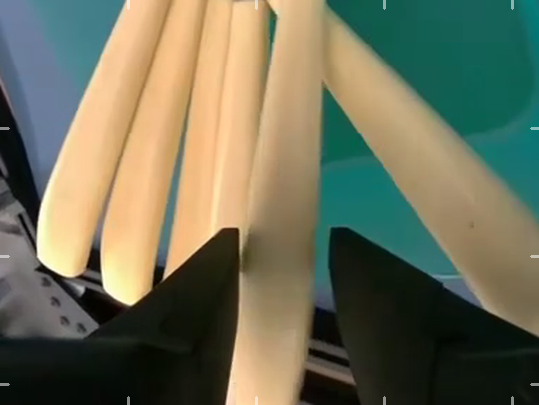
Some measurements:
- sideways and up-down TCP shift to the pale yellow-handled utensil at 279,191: 0.2cm left, then 1.6cm up.
